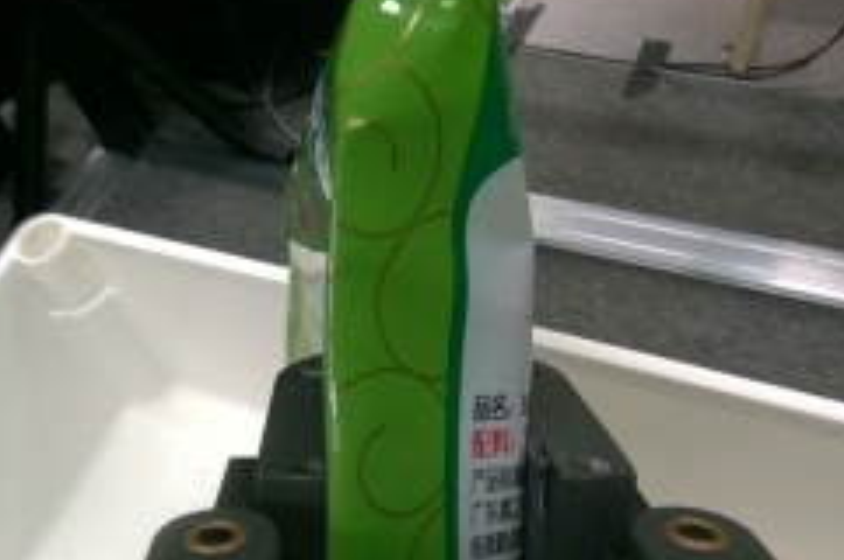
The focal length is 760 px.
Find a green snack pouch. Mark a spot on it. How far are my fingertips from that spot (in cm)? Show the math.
Where the fingertips would meet: pixel (430, 439), depth ≈ 11.2 cm
Green snack pouch: pixel (411, 211), depth ≈ 7.2 cm
Forward = object depth - fingertip depth = 7.2 - 11.2 = -4.0 cm
Right of the fingertips ≈ -0.5 cm
Down from the fingertips ≈ -2.4 cm
Straight-line distance = √(forward² + right² + down²) = √((-4.0)² + (-0.5)² + (-2.4)²) = 4.7 cm
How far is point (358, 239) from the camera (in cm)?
7.2
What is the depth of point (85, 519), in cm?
27.3
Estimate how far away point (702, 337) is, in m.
1.030
